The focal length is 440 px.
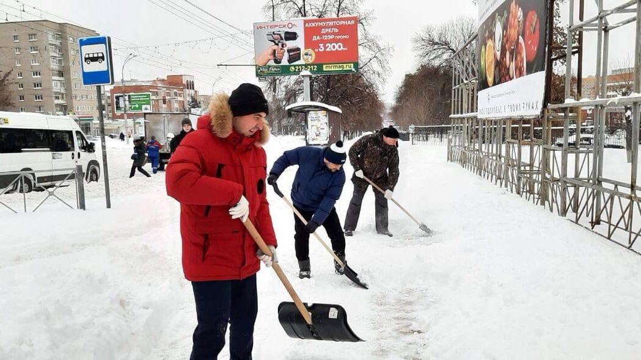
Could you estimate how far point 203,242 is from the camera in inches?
94.0

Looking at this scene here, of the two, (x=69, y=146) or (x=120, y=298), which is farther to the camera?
(x=69, y=146)

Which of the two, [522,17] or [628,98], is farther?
[522,17]

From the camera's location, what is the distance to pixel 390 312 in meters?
4.09

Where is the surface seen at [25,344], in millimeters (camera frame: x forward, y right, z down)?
(2754, -1833, 1023)

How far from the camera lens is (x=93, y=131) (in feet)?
207

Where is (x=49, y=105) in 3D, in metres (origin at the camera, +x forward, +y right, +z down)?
(58.66, -35.90, -9.90)

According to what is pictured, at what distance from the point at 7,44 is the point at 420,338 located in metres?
61.3

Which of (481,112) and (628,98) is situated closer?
(628,98)

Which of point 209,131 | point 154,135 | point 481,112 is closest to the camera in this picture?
point 209,131

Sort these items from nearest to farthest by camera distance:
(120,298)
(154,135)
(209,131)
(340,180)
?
(209,131) → (120,298) → (340,180) → (154,135)

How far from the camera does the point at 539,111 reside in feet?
22.0

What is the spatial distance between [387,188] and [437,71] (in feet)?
147

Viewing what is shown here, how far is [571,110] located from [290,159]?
6572 millimetres

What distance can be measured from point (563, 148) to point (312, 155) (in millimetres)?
4059

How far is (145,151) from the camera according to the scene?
1517 centimetres

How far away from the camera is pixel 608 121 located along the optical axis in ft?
45.1

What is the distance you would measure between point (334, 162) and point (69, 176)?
598 centimetres

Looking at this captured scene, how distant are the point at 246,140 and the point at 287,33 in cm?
1959

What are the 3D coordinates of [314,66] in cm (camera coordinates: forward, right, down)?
(2108, -29, -542)

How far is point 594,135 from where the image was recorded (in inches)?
226

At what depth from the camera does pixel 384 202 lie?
280 inches

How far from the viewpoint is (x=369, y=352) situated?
10.9ft
